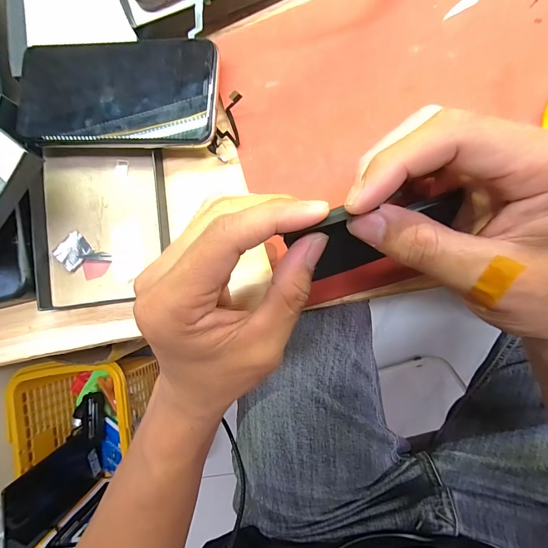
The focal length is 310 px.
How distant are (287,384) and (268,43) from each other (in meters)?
0.267

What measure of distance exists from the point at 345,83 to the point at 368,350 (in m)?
0.239

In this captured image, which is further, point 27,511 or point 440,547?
point 27,511

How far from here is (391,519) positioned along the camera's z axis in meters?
0.301

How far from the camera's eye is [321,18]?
0.683 feet

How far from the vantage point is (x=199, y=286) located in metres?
0.124

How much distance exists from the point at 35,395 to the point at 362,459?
698mm

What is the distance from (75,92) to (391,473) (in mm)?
459

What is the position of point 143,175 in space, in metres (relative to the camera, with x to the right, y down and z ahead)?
(-0.096, -0.072, 0.230)

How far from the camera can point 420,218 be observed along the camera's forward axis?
5.25 inches

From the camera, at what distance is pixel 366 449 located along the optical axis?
32.8 centimetres

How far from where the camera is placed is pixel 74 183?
235 millimetres

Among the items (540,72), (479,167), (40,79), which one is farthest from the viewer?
(40,79)

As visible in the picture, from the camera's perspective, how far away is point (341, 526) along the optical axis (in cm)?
31.0

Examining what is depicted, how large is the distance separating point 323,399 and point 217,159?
221mm

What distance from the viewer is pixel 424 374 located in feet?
2.847

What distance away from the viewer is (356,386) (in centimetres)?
30.6

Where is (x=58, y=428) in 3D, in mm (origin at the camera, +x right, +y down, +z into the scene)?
(-482, 346, 702)

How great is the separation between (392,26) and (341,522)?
1.382 ft

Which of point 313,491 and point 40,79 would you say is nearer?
point 40,79

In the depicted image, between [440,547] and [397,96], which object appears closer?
[397,96]

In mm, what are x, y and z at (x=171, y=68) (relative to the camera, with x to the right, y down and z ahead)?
(-66, -133, 202)

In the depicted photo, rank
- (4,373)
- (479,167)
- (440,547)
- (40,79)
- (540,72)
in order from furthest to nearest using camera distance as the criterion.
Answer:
(4,373) > (440,547) > (40,79) > (540,72) > (479,167)
